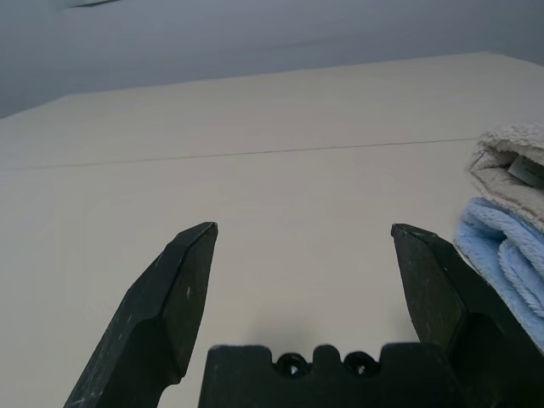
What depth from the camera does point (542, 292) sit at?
0.486 ft

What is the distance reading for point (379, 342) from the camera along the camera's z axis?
154mm

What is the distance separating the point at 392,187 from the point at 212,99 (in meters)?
0.514

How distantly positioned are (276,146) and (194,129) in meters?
0.172

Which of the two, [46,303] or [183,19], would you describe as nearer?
[46,303]

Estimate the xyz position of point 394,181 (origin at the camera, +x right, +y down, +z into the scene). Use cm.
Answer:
(11.1, -2.1, 29.1)

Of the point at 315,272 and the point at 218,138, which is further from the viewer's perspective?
the point at 218,138

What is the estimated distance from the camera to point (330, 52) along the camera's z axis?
2.942 feet

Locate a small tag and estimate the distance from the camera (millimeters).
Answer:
(529,172), 166 millimeters

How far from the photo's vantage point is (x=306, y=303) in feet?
0.591

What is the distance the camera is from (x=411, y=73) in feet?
2.301

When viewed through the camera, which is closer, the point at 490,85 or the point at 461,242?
the point at 461,242

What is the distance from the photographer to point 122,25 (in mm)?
916

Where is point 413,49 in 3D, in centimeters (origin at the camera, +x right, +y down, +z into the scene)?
(38.7, -41.6, 88.0)

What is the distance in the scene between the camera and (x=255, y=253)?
225mm

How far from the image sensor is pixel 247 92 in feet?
2.393

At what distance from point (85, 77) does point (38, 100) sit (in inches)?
7.72

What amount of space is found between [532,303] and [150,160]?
0.393 metres
